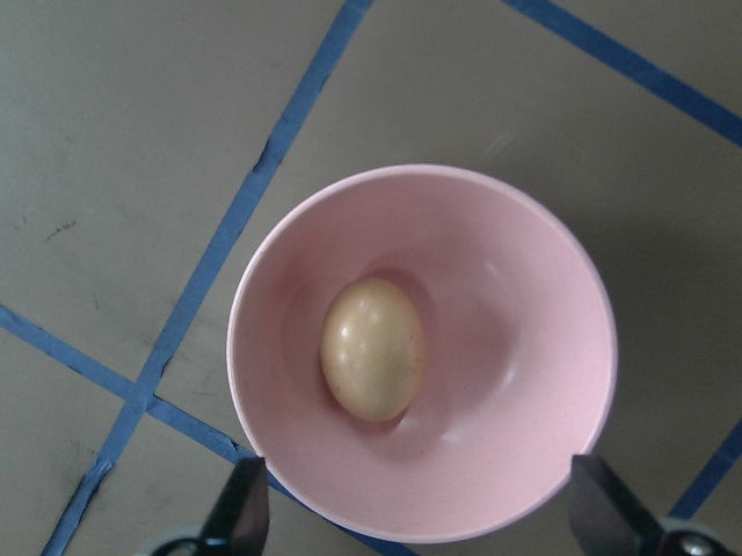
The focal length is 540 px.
Question: Tell me whether the egg or the pink bowl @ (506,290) is closer to the end effector's fingertips.
Answer: the egg

